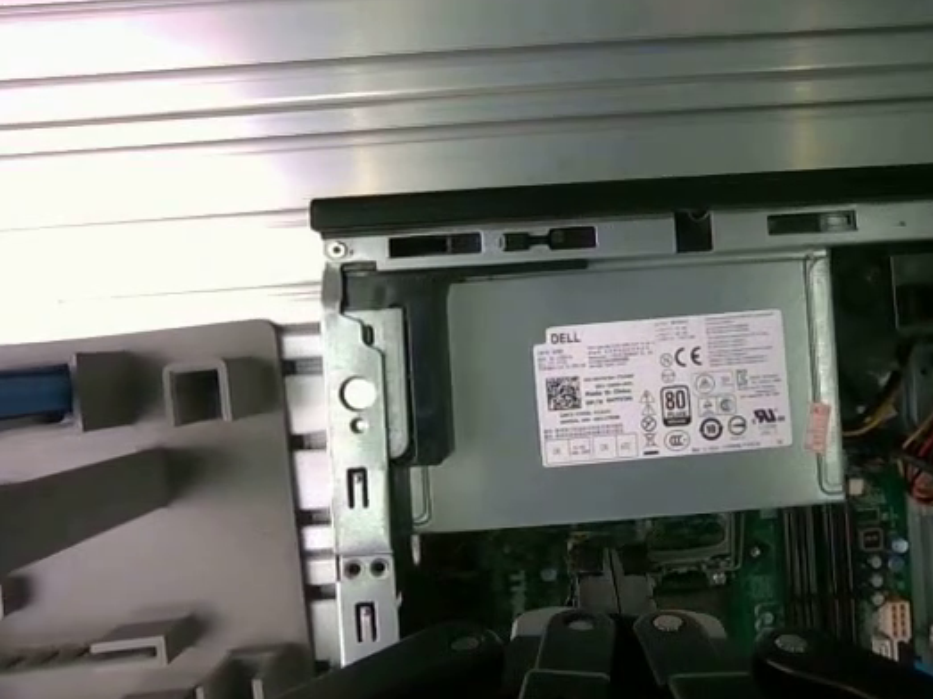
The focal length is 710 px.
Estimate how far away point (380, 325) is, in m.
0.201
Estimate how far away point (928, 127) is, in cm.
37.8
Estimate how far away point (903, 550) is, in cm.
35.0
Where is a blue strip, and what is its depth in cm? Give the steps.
Pixel: (22, 393)
Edges: (25, 369), (28, 417)
Apparent size = sqrt((28 - 25)^2 + (417 - 369)^2) = 48 px
Real size ≈ 2.1 cm
Distance from the camera = focal length * real size / apparent size = 710 * 2.1 / 48 = 31.1 cm
